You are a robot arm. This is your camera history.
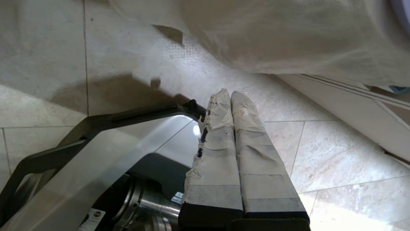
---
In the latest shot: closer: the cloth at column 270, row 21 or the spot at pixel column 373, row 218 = The cloth at column 270, row 21.
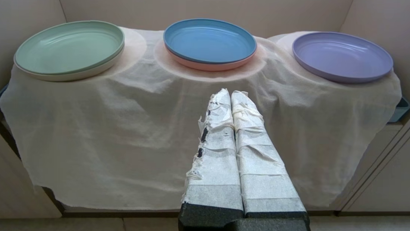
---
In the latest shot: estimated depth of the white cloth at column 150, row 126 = 43.8 cm.
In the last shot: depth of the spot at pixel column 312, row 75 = 46.7 cm.
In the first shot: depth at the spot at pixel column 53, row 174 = 43.6 cm.
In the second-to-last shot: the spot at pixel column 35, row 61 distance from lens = 55.3 cm.
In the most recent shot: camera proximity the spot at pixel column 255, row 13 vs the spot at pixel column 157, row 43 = The spot at pixel column 157, row 43.
